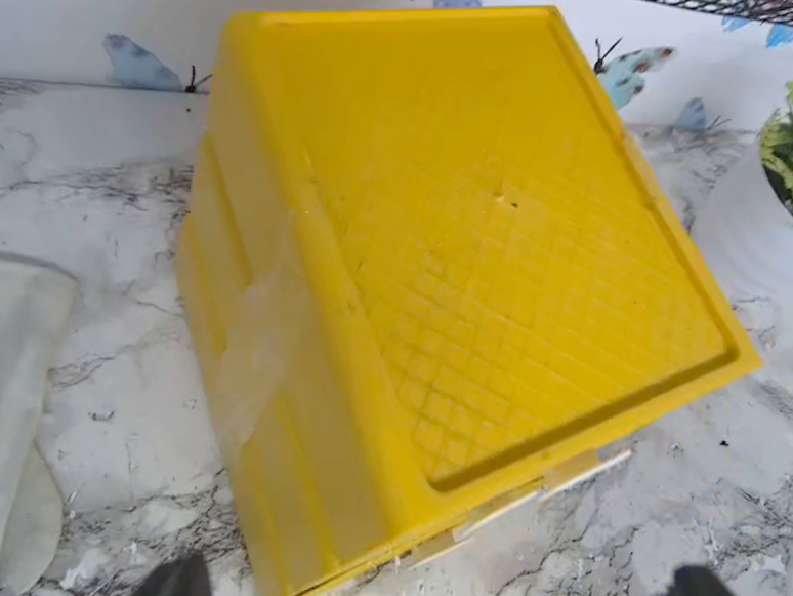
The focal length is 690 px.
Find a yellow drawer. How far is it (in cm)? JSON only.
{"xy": [453, 302], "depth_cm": 25.7}
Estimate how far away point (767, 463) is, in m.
0.57
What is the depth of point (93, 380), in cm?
40.7
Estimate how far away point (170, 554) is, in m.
0.38
